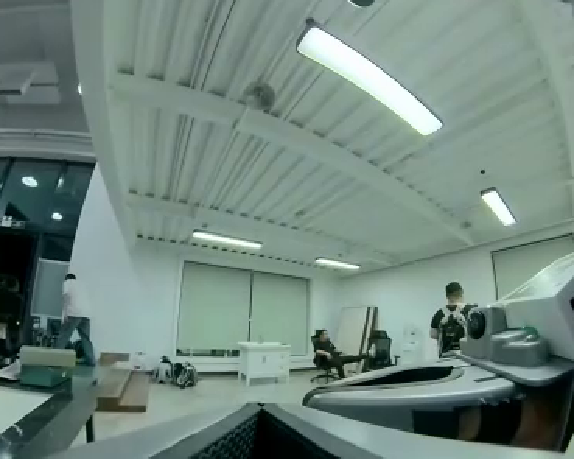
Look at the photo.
How far from the camera would you say pixel column 231, row 122 is in feet? A rough figure will do. Digits only. Answer: 6
Say the depth of pixel column 84, row 173. In feet, please. A rough figure will do. Digits only. Answer: 15
Which object has the greater depth, pixel column 307, row 299 or pixel column 374, row 350? Answer: pixel column 307, row 299
Pick the nearer of pixel column 363, row 310 and pixel column 377, row 355. Answer: pixel column 377, row 355
